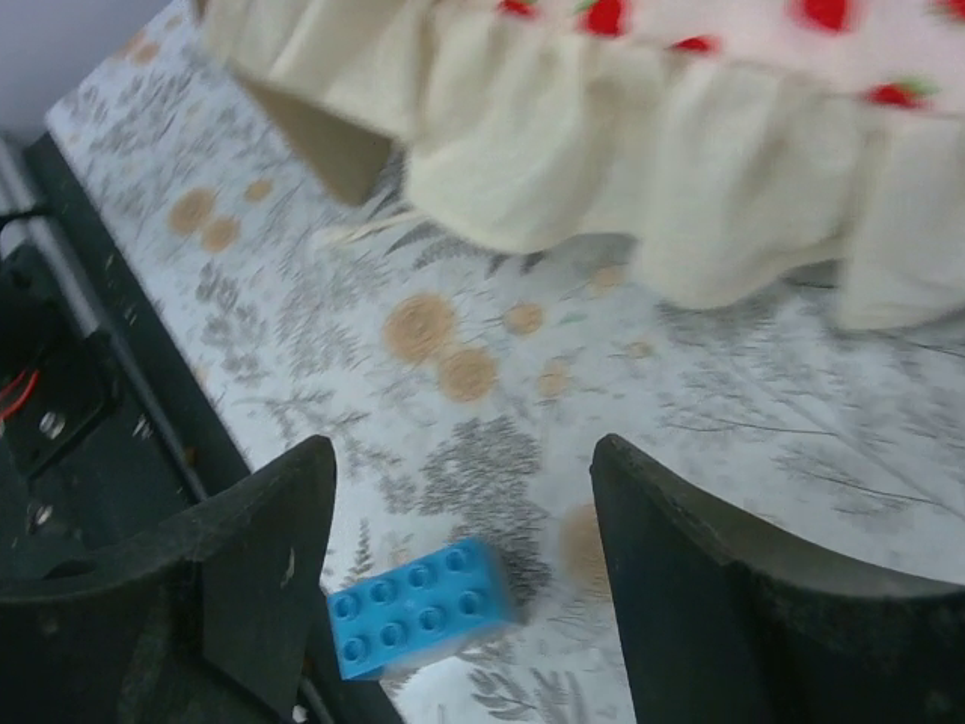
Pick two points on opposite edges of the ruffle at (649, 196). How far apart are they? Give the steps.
Real span ≈ 7.3 cm
Opposite edges: (633, 275), (680, 53)
Apparent span = √((680 − 633)² + (275 − 53)²) = 227 px
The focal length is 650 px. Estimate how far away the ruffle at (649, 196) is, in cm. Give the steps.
Depth = focal length × real span / apparent span = 650 × 7.3 / 227 = 20.9 cm
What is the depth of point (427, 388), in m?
0.322
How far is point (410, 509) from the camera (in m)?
0.299
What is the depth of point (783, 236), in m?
0.213
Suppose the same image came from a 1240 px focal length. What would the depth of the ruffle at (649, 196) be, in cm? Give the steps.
Depth = focal length × real span / apparent span = 1240 × 7.3 / 227 = 39.9 cm
